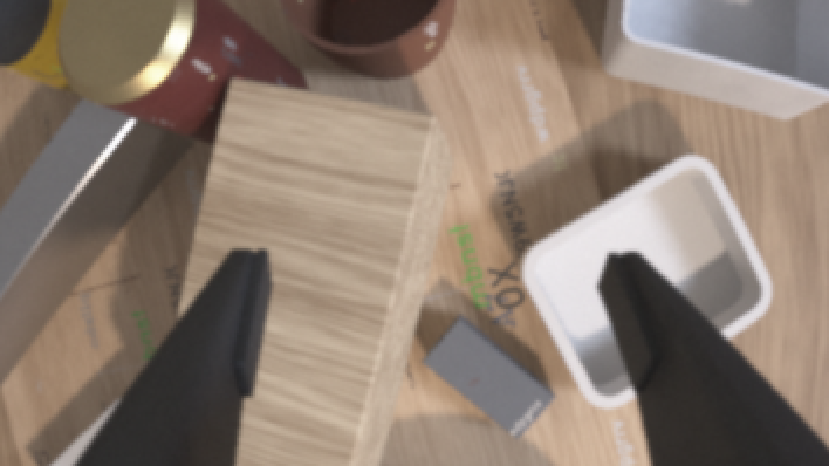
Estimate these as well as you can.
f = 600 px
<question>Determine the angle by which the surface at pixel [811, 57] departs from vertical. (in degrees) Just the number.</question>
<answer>0</answer>
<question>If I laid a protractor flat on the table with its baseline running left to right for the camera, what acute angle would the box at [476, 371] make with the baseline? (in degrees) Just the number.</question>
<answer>39</answer>
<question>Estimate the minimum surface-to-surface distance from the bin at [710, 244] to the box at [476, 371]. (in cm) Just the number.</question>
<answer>1.1</answer>
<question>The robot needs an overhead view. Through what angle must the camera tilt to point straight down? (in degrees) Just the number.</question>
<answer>7</answer>
